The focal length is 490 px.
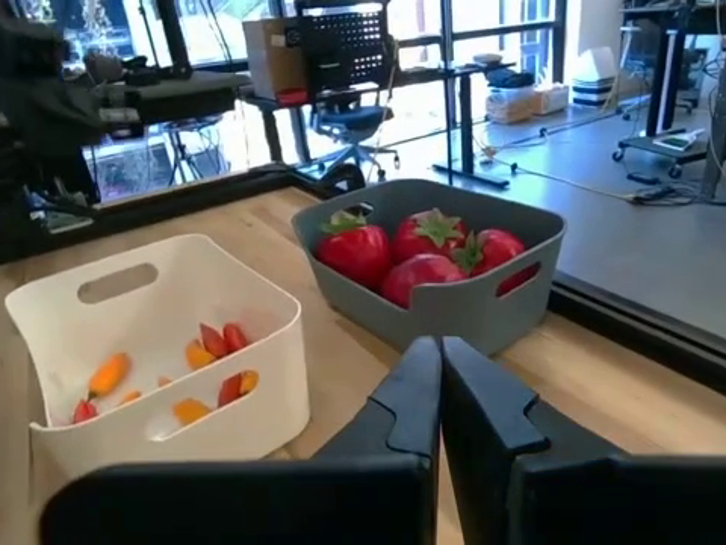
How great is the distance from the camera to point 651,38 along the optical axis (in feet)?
14.430

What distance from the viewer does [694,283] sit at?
198.2 cm

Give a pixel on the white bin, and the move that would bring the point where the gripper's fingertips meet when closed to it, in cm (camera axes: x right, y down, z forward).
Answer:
(277,385), offset (-6.5, 4.4, 16.8)

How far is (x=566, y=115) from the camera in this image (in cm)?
485.3

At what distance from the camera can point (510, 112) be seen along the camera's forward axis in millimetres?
4641

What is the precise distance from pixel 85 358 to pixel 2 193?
0.348 metres

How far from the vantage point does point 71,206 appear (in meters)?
0.689

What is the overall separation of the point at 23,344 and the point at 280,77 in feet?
6.827

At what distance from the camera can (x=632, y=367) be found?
0.318m

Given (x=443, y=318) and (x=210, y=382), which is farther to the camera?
(x=443, y=318)

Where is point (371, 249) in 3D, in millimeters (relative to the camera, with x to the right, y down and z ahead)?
(8, -19, 408)

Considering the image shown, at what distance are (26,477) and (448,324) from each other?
0.270 m

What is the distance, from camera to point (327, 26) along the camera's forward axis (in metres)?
2.298

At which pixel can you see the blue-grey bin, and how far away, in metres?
(359, 317), 0.390 metres

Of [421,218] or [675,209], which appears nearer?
[421,218]

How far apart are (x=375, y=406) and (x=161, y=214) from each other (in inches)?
27.99

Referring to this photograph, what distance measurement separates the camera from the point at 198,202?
2.425ft

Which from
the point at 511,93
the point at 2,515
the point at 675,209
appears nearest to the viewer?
the point at 2,515

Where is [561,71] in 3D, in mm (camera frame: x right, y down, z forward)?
(2000, -2010, 4765)
